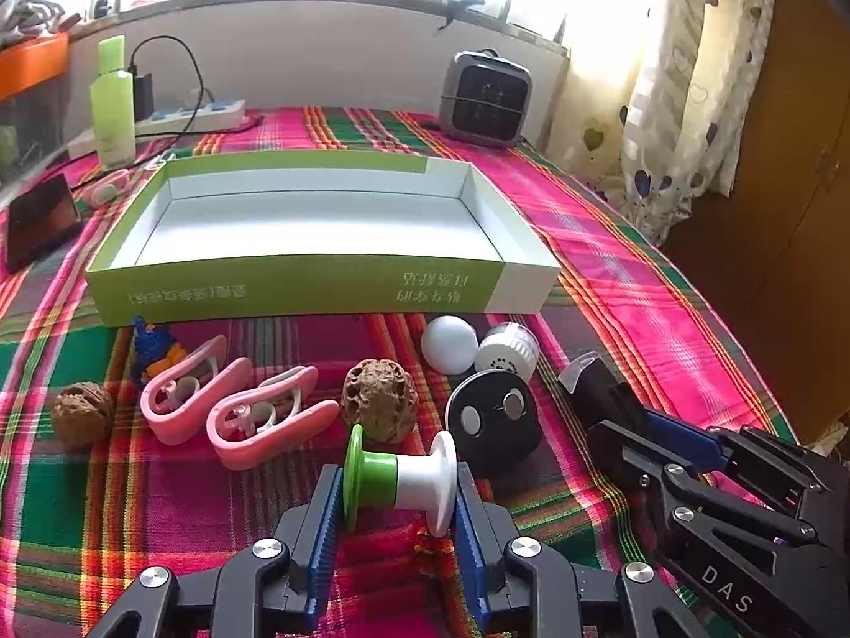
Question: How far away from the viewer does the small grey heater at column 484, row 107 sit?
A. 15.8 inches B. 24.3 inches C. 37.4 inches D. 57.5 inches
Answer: A.

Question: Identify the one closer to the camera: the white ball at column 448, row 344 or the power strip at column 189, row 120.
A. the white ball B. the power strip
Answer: A.

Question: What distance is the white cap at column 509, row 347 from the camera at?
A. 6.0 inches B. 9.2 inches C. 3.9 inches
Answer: A.

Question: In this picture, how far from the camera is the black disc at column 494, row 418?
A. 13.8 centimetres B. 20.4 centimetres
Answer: A.

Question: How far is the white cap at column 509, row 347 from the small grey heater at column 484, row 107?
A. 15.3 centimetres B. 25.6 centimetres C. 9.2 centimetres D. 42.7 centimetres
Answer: D.

